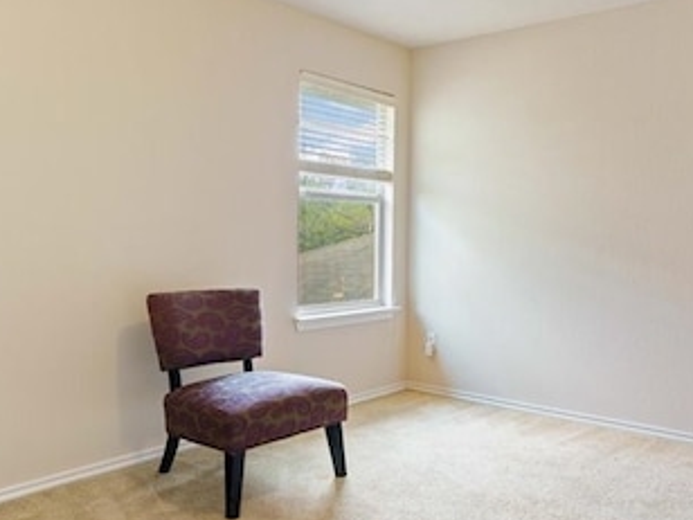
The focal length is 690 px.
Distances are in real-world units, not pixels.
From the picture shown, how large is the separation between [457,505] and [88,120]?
228 cm

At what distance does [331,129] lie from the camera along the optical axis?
14.2 ft

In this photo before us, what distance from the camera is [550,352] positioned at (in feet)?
13.4

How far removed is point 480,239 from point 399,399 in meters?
1.16

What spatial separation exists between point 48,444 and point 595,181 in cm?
305

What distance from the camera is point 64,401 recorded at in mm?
3150

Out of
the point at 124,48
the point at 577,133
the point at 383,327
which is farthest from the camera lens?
the point at 383,327

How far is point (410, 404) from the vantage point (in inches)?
173

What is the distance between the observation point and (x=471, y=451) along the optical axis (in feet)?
11.2

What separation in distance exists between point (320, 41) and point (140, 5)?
1.18m

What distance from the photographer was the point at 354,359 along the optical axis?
446cm

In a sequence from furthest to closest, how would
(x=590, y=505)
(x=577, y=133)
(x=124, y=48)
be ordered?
(x=577, y=133), (x=124, y=48), (x=590, y=505)

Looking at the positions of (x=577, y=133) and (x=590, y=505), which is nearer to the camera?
(x=590, y=505)

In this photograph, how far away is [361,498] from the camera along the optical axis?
2.86 metres

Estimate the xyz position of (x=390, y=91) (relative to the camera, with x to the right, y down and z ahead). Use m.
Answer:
(0.31, -1.14, 4.64)

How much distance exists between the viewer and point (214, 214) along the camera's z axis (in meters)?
3.69

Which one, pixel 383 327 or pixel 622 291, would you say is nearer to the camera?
pixel 622 291

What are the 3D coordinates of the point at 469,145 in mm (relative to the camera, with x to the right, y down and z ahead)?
(815, -754, 4472)

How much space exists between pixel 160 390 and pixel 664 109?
2.98m

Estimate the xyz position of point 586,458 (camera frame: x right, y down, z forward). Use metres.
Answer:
(1.17, 0.96, 3.29)

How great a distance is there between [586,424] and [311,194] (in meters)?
2.09

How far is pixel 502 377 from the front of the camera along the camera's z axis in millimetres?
4328

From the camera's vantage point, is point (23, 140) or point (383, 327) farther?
point (383, 327)
